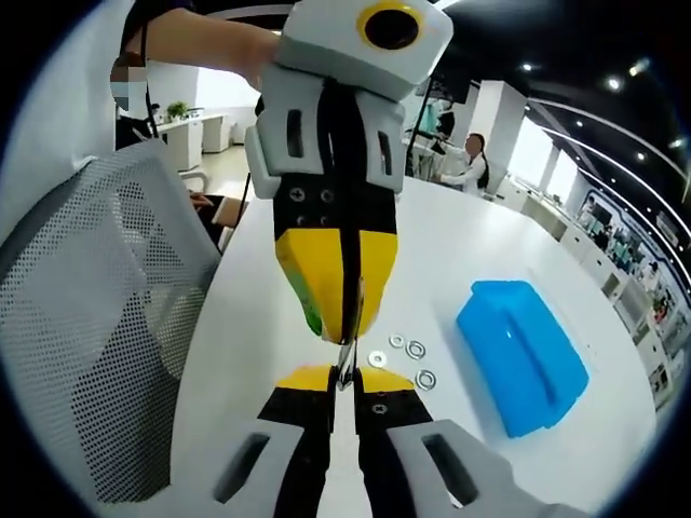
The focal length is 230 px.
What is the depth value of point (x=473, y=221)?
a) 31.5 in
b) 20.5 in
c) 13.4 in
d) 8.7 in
b) 20.5 in
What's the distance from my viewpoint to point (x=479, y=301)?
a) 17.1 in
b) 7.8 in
b) 7.8 in
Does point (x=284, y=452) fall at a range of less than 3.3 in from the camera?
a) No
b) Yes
b) Yes
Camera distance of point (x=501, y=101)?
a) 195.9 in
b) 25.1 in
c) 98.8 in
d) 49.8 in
c) 98.8 in
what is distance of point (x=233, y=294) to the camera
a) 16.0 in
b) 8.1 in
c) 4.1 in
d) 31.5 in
b) 8.1 in
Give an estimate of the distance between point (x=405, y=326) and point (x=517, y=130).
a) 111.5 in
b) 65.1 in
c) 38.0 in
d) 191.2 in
d) 191.2 in
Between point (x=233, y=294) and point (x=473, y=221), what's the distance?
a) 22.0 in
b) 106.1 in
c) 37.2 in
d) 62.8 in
a) 22.0 in
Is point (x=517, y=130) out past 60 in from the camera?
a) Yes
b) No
a) Yes
